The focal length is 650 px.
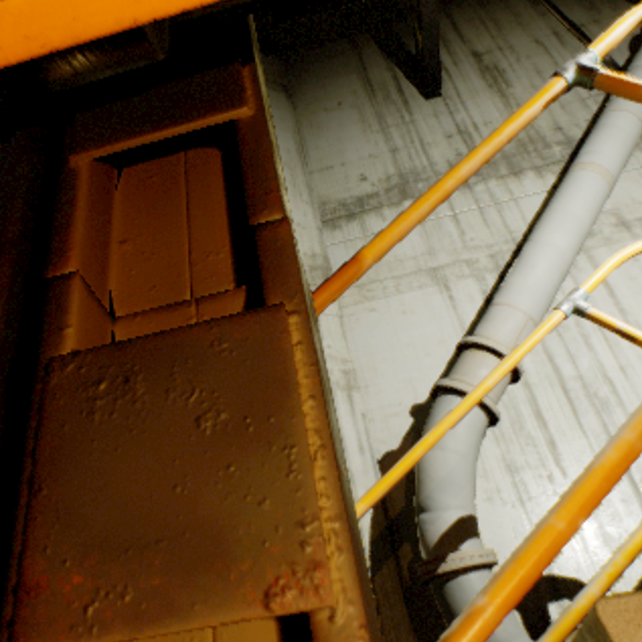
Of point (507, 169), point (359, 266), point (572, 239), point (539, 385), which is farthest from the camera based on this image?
point (507, 169)

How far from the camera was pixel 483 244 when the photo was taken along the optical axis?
8.56 meters

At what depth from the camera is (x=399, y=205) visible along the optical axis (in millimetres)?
9204

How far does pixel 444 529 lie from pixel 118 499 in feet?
16.1

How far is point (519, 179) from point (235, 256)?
8384mm

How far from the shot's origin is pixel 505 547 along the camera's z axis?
21.2ft

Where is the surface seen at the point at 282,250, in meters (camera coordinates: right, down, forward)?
(-0.08, -0.13, 1.18)

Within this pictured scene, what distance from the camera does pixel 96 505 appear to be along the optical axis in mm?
932

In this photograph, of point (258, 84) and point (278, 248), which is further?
point (258, 84)

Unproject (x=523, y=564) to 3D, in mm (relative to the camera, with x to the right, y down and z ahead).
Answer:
(488, 597, 1705)

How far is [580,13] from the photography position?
11.0 m

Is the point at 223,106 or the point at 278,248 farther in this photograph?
the point at 223,106

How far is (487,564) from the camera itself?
5.37 m

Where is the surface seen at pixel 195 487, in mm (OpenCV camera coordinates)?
(-185, 235, 925)

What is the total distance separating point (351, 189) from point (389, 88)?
2.38 m

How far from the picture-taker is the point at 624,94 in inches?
104

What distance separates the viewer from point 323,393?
101 cm

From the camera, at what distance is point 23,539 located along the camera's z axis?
919mm

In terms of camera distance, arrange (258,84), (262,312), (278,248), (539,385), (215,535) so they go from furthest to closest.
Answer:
(539,385) → (258,84) → (278,248) → (262,312) → (215,535)

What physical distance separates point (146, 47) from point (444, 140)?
916 cm

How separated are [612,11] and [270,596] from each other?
12.3m

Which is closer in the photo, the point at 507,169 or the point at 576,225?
the point at 576,225

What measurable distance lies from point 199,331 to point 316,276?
747 cm
